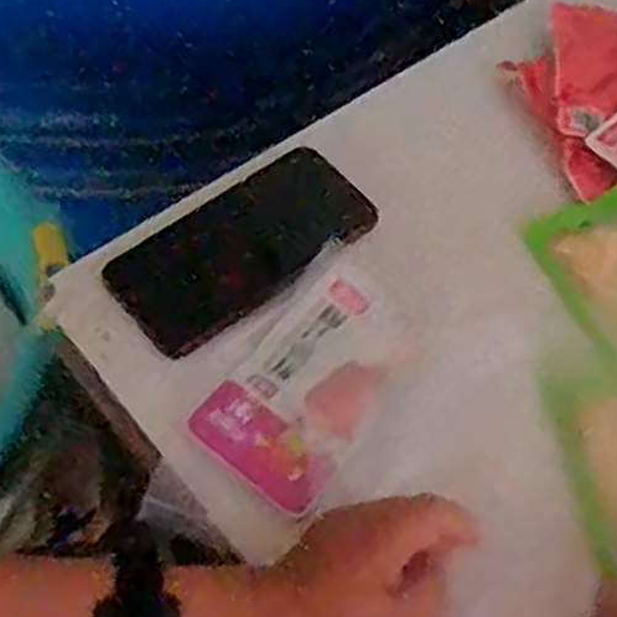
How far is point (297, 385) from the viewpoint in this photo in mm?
508

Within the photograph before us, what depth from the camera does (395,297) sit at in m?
0.537

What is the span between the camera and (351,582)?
414 millimetres

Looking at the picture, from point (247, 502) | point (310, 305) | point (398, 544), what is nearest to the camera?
point (398, 544)

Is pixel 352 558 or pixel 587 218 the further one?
pixel 587 218

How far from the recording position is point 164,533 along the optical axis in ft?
1.488

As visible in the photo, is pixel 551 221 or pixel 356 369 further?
pixel 551 221

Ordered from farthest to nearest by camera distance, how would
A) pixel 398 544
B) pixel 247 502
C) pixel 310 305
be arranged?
1. pixel 310 305
2. pixel 247 502
3. pixel 398 544

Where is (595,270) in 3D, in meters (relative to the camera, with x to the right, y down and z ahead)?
(0.176, -0.023, 0.561)

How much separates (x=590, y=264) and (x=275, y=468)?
23.6cm

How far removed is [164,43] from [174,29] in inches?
0.67

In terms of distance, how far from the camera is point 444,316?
53.5 cm

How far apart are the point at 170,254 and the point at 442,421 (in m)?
0.189

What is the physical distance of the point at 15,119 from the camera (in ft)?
2.798

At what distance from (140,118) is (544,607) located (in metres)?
0.614

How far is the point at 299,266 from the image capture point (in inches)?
21.44

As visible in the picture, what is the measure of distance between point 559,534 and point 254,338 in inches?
7.78

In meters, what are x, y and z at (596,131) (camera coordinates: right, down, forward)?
(0.189, -0.116, 0.598)

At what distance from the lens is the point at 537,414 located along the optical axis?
20.00 inches

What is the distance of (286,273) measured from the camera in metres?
0.544

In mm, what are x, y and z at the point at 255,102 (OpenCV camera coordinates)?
(-55, -213, 940)

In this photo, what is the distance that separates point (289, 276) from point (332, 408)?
8.8 cm
